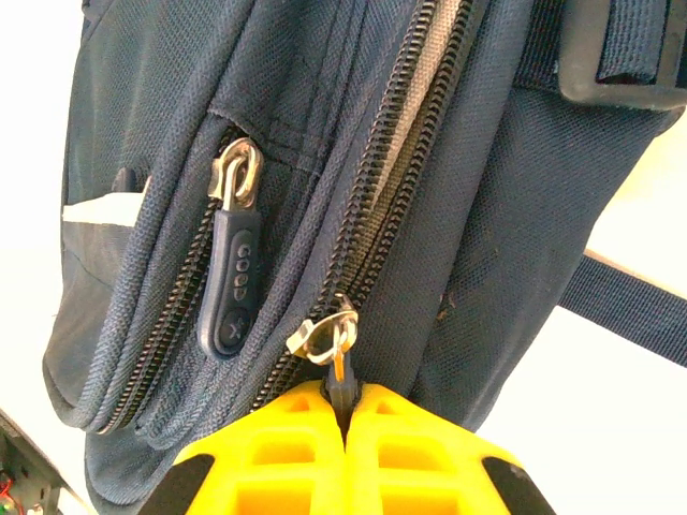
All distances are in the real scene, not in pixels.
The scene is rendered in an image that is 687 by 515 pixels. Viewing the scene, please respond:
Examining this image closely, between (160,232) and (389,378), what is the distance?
0.204 feet

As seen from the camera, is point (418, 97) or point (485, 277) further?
point (485, 277)

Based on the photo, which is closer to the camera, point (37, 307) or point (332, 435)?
point (332, 435)

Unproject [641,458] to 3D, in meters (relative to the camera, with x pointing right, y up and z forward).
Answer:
(0.120, -0.081, 0.166)

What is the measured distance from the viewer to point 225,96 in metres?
0.090

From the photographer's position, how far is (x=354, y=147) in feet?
0.285

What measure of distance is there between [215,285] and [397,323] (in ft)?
0.136

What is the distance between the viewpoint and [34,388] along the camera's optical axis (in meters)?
0.403

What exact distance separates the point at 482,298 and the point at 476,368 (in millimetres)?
20

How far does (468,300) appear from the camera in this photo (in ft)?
0.372

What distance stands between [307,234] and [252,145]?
0.024m

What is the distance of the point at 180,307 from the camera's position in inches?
3.94

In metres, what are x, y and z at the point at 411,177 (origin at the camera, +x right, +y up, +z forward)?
(0.015, 0.016, 0.088)

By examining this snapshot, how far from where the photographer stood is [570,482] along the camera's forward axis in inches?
7.03

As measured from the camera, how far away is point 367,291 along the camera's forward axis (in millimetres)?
92

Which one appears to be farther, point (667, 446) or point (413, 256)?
point (667, 446)

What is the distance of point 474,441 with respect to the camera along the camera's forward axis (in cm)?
6.8
